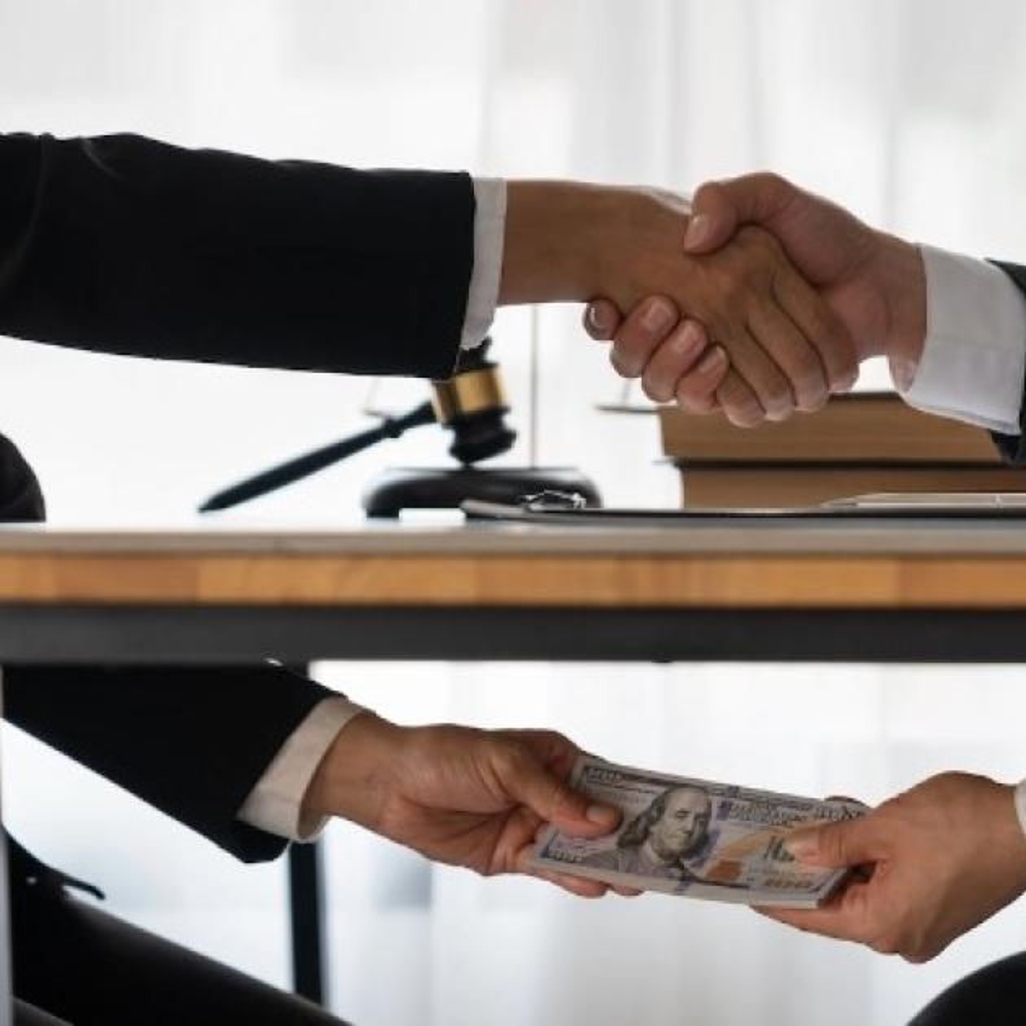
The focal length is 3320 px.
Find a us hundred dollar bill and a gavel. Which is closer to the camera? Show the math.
Us hundred dollar bill: pixel (694, 837), depth ≈ 152.9 cm
Gavel: pixel (447, 407), depth ≈ 235.5 cm
Depths: 152.9 < 235.5
Closer: us hundred dollar bill
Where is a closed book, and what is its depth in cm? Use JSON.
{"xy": [829, 435], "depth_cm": 216.1}
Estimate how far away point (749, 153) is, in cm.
286.2
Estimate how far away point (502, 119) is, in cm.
284.7
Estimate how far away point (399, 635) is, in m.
1.256
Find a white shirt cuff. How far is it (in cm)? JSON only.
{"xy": [486, 259], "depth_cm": 171.6}
